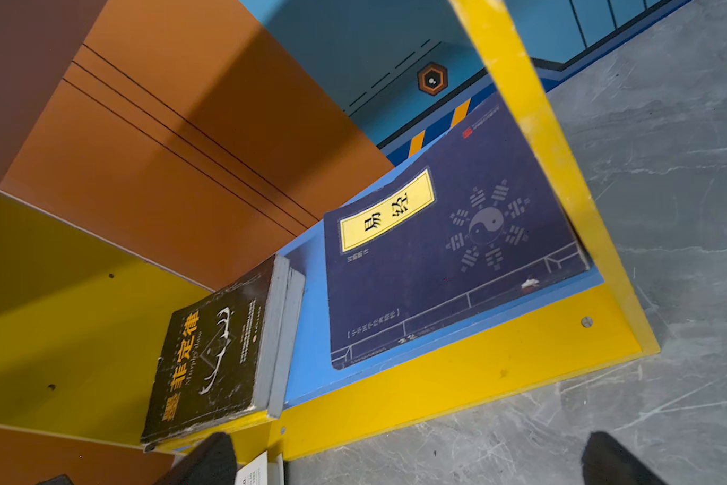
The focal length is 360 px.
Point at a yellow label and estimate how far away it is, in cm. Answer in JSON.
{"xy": [374, 221], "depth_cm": 29.9}
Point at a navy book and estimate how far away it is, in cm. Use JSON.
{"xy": [459, 237], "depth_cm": 24.3}
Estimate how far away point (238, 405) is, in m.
0.31
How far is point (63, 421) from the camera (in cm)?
35.4
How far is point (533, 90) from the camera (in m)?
0.12
